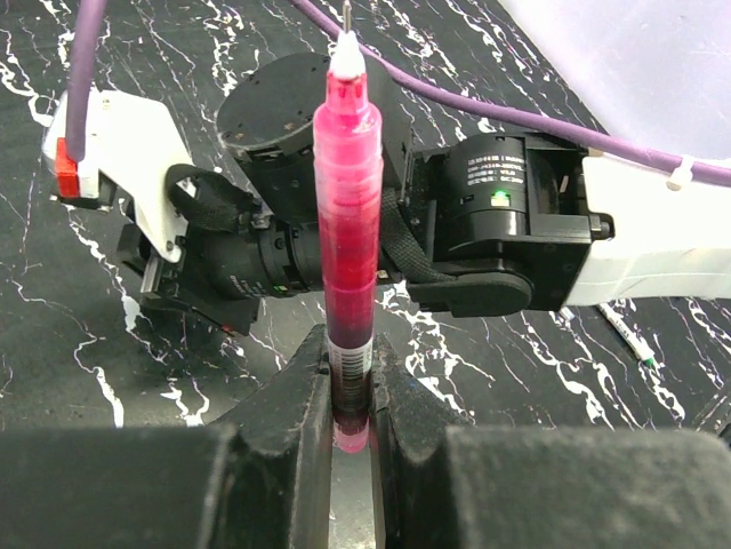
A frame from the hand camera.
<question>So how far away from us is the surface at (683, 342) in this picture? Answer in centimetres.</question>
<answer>59.1 cm</answer>
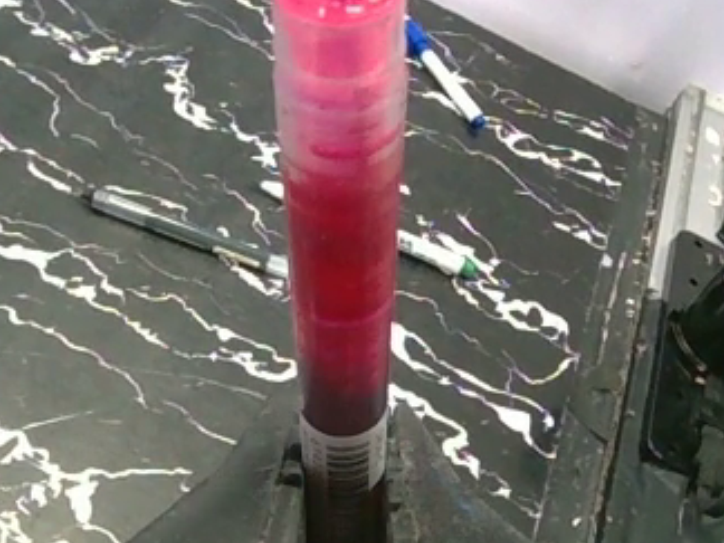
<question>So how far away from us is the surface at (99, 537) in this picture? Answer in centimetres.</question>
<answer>38.5 cm</answer>
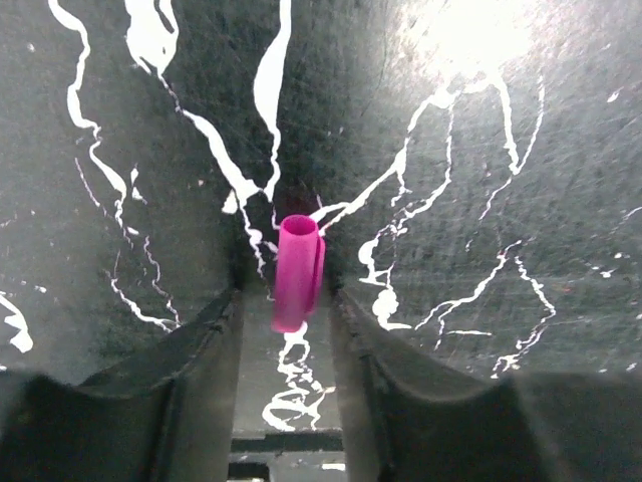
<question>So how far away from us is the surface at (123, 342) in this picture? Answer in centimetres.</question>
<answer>16.1 cm</answer>
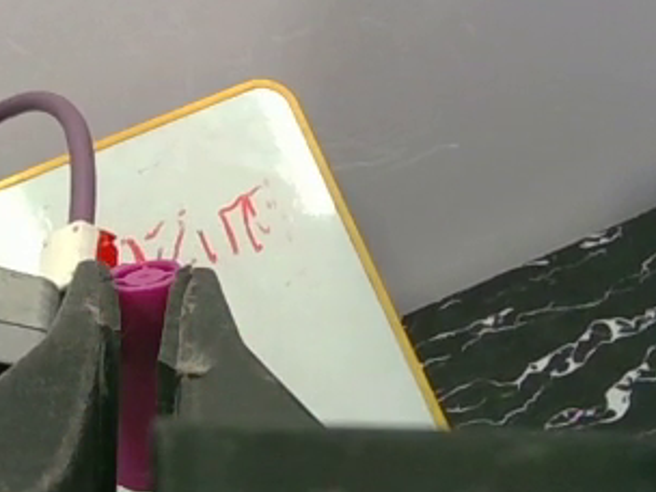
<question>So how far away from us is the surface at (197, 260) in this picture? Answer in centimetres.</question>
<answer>57.6 cm</answer>
